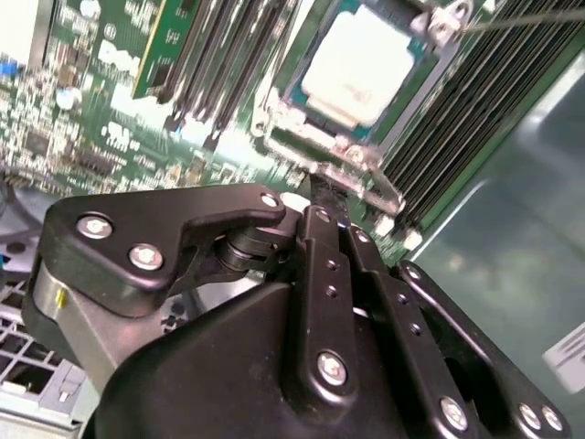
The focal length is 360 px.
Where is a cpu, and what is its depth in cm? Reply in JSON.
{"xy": [358, 67], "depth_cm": 17.0}
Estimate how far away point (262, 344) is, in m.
0.07
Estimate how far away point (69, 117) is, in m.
0.19
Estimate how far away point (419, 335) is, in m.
0.08
